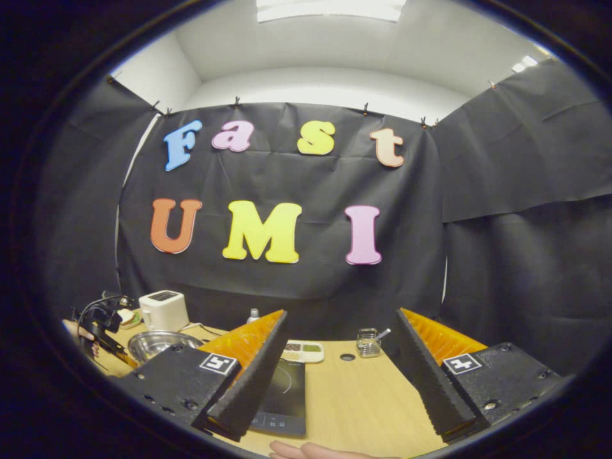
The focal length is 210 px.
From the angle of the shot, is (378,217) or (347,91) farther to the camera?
(347,91)

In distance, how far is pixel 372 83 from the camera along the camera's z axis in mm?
1342

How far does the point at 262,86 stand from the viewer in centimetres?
120.4

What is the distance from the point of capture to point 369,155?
3.235 ft

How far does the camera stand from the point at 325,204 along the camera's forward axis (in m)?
0.956

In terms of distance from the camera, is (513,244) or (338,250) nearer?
(513,244)

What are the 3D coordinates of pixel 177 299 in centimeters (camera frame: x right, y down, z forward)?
(-56.3, 32.5, 69.2)

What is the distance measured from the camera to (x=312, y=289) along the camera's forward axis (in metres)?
0.885

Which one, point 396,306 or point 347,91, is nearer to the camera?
point 396,306

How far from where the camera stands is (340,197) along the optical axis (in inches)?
37.53

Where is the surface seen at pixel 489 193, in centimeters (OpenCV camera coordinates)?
(73.1, -17.7, 56.3)

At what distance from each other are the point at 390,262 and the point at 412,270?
120 mm

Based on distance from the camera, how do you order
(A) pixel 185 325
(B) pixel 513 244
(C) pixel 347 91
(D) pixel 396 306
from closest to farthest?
(B) pixel 513 244 < (A) pixel 185 325 < (D) pixel 396 306 < (C) pixel 347 91

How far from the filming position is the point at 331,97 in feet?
3.575

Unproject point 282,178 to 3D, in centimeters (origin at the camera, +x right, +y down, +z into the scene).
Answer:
(-12.0, -28.4, 97.4)

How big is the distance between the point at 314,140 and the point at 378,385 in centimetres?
122.2

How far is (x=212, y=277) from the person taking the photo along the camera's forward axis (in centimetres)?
89.7

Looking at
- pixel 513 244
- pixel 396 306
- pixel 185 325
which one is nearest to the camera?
pixel 513 244

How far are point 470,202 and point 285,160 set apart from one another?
92.2cm

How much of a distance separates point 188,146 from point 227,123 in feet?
0.903

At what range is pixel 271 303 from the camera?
881mm

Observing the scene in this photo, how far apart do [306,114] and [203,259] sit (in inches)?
41.56

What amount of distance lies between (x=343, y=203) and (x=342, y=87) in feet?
3.927
